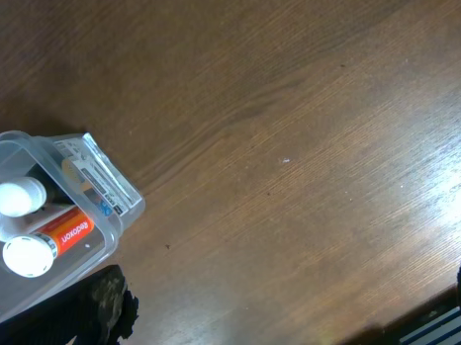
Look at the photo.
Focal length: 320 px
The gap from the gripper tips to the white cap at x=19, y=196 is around 26.1 centimetres.
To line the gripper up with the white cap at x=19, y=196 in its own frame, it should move 20.8 centimetres left and 5.6 centimetres down.
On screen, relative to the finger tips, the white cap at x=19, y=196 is higher.
